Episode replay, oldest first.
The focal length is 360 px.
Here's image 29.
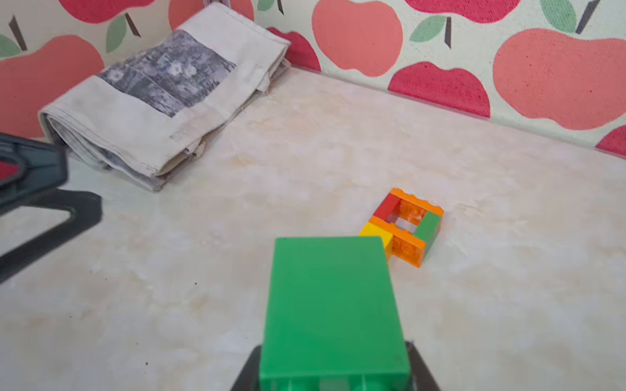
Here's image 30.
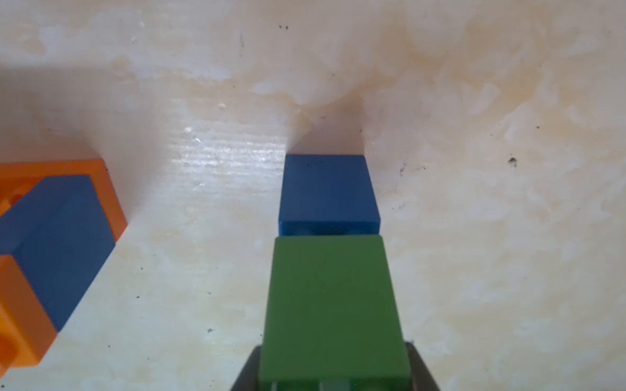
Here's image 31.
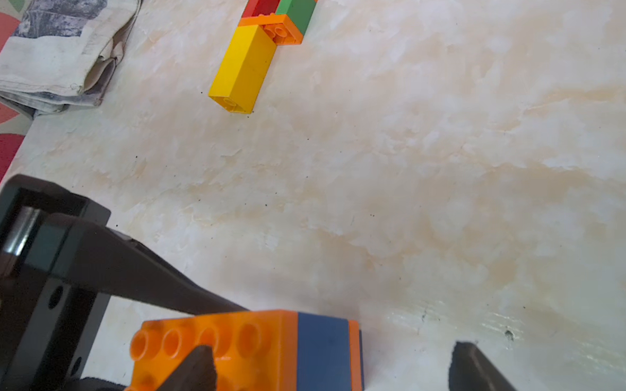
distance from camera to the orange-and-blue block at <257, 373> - 125 millimetres
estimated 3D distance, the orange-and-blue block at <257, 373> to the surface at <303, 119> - 227 millimetres
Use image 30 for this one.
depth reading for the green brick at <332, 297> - 78 millimetres
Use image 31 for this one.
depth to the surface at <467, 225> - 221 millimetres
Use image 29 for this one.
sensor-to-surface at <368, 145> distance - 527 millimetres
